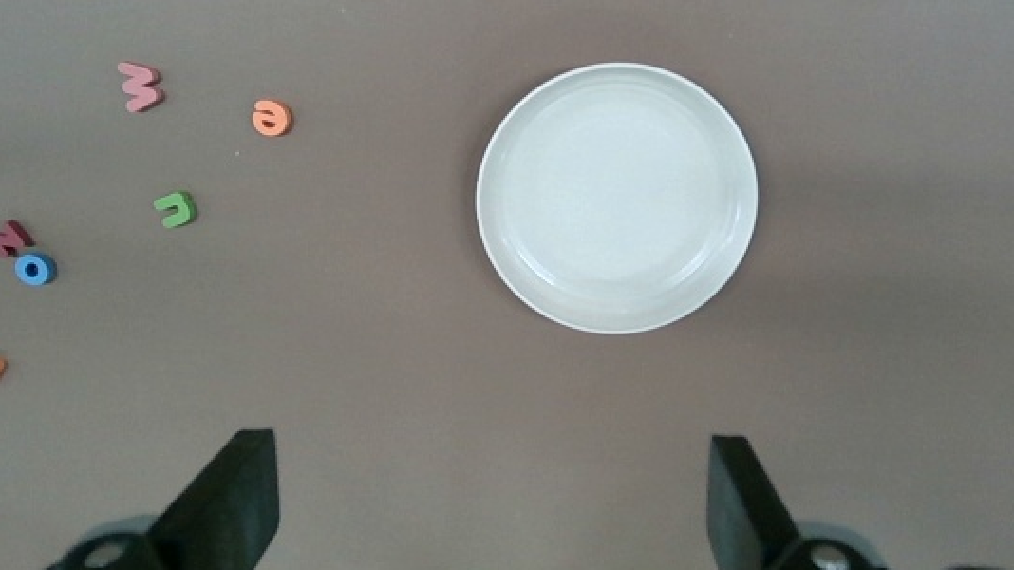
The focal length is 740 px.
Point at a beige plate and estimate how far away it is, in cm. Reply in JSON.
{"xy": [616, 198], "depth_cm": 53.9}
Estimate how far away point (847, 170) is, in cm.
53.5
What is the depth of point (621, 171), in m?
0.534
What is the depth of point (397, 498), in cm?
60.7
